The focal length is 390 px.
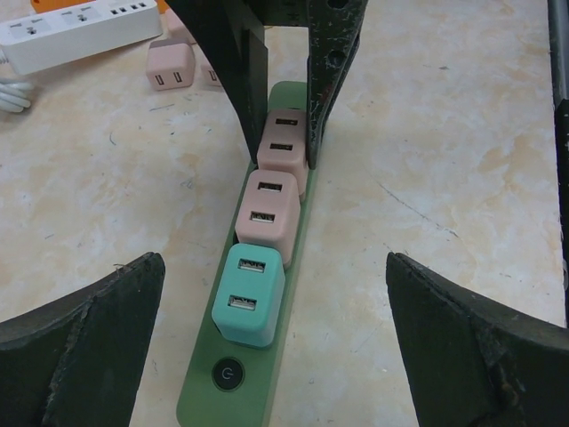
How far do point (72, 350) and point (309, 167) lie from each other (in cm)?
16.5

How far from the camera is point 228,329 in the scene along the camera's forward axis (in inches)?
6.67

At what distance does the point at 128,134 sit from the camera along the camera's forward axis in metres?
0.349

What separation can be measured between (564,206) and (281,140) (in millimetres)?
201

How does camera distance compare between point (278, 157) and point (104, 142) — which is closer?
point (278, 157)

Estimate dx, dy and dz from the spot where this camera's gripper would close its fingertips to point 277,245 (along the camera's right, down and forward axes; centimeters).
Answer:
(0.1, -0.3, 4.0)

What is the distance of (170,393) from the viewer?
0.228 meters

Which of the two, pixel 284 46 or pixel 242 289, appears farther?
pixel 284 46

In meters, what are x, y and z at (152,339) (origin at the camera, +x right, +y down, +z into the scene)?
(-0.086, 0.082, 0.246)

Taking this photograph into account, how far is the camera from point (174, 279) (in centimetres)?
26.7

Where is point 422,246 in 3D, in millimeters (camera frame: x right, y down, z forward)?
(92, 22, 260)

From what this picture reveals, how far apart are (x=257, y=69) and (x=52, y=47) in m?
0.289

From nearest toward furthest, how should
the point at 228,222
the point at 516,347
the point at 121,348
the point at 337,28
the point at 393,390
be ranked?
the point at 516,347, the point at 121,348, the point at 337,28, the point at 393,390, the point at 228,222

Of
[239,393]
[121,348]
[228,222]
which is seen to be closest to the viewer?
[121,348]

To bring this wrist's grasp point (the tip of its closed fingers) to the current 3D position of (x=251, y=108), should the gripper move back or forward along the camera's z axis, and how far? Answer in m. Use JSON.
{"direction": "forward", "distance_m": 0.047}

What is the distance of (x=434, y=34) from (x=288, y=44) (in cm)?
14.2

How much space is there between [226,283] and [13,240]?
23.1 cm

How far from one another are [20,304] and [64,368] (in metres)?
0.241

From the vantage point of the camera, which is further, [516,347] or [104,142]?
[104,142]

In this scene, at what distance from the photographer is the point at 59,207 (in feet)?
1.028

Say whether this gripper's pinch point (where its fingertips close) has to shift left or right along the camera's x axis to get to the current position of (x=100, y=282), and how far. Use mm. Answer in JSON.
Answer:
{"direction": "left", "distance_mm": 50}

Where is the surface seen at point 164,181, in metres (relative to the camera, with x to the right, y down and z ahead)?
(-0.100, -0.026, 0.314)

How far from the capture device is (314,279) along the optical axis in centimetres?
25.6

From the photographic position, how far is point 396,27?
0.385m

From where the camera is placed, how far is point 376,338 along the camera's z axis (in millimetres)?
232

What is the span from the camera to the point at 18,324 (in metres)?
0.081

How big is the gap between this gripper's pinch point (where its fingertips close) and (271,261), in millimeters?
29
